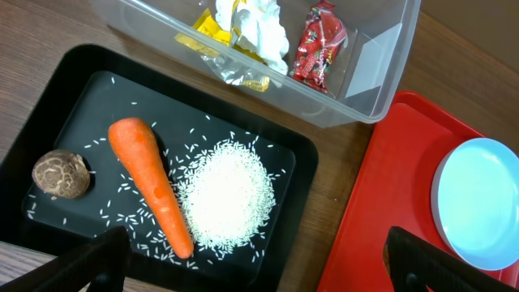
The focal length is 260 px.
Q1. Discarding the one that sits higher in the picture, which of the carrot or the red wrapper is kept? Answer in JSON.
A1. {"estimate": "the carrot"}

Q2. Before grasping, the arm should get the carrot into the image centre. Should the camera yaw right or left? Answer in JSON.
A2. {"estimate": "left"}

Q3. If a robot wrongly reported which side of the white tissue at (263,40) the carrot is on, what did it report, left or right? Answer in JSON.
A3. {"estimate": "right"}

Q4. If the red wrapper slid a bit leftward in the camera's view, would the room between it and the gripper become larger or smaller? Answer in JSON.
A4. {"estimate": "smaller"}

